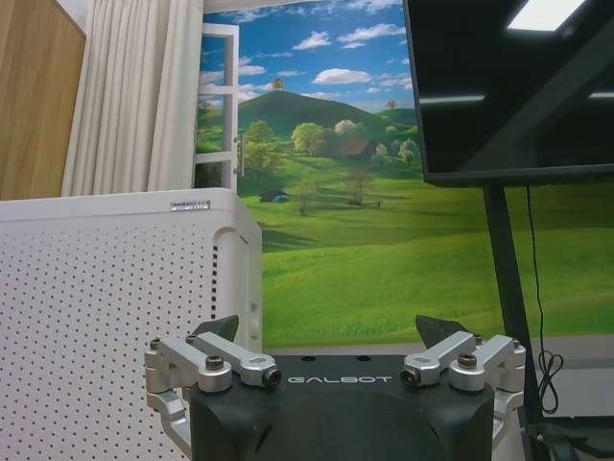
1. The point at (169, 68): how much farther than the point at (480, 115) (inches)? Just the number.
11.1
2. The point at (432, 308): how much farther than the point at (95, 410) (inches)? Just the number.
19.5
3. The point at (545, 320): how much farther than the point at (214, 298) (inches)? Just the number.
16.7
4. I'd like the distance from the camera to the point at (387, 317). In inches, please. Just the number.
42.3
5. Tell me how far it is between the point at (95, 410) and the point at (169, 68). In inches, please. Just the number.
40.3
